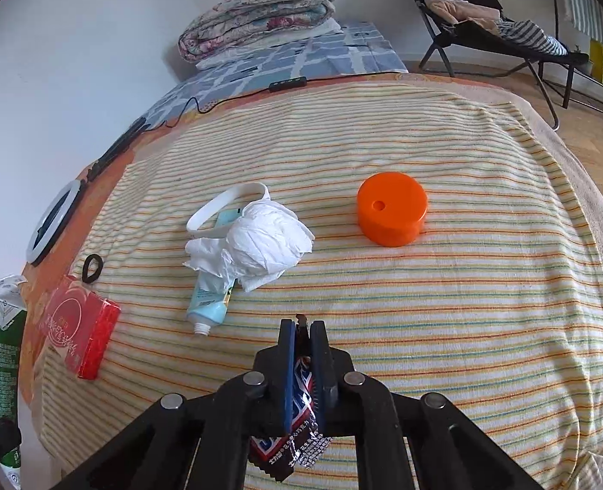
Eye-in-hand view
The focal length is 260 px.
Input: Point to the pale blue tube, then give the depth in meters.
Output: (210, 303), 0.152 meters
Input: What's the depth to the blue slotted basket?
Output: Not in frame
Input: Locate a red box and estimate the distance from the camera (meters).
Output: (79, 329), 0.167 meters
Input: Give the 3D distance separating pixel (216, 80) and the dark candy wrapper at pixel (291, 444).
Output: 0.951 meters
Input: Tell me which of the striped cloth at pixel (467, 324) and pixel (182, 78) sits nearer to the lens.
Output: The striped cloth at pixel (467, 324)
